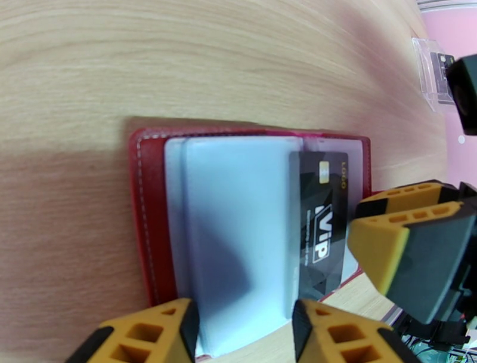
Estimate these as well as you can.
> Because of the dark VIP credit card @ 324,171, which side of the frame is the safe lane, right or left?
left
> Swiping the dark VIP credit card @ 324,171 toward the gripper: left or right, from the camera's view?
left
